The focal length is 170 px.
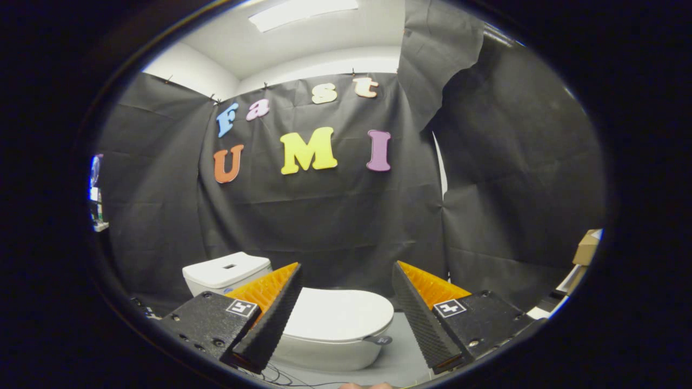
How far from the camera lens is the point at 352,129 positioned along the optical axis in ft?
3.517

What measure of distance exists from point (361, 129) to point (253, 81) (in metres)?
1.460

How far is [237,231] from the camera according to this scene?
112.0 centimetres

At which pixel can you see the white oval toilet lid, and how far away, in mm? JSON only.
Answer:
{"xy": [340, 316], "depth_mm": 411}

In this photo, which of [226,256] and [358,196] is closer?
[226,256]

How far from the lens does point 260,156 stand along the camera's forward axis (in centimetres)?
112.5

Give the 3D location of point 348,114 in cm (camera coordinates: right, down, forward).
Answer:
(-1.3, -64.6, 106.1)

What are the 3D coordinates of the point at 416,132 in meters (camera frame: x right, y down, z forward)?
(0.411, -0.474, 0.973)

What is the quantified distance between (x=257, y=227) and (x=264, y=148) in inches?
26.16

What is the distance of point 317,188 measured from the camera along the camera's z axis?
1.084 meters

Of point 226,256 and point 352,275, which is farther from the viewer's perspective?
point 352,275

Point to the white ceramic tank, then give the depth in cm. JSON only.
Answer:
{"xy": [227, 270], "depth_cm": 44.2}

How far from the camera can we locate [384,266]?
3.443 ft

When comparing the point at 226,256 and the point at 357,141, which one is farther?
the point at 357,141

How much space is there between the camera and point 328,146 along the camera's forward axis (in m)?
1.073

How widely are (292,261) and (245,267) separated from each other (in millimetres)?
622

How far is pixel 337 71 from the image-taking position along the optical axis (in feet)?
3.772

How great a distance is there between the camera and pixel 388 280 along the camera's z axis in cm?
103.2

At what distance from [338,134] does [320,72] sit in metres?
0.872
